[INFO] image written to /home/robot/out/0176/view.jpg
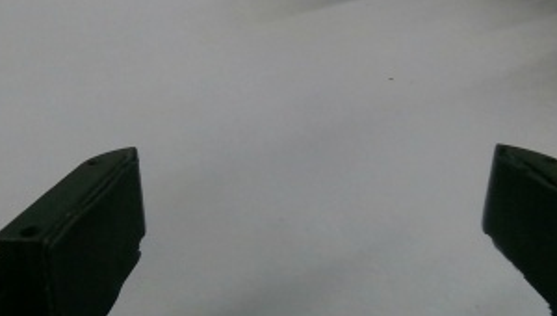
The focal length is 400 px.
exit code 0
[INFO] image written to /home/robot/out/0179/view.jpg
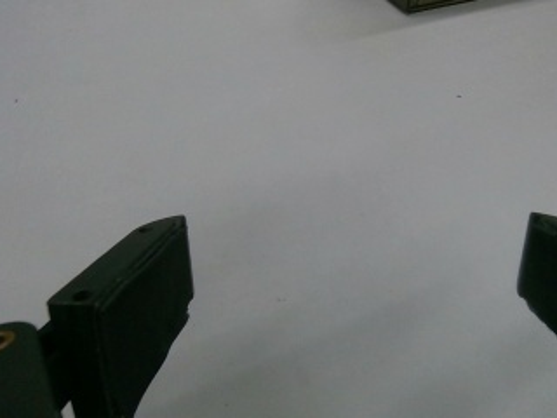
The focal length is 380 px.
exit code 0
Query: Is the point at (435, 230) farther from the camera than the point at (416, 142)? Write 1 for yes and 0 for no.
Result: 0
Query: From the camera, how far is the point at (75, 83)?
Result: approximately 9.1 in
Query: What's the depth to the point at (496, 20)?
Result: approximately 10.0 in
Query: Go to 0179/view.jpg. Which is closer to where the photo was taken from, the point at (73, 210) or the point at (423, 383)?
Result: the point at (423, 383)
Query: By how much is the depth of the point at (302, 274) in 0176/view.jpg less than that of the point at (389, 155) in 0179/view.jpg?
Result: 1.3 in
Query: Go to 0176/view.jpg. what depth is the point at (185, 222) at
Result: approximately 6.2 in
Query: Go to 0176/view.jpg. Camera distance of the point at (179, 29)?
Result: approximately 9.6 in
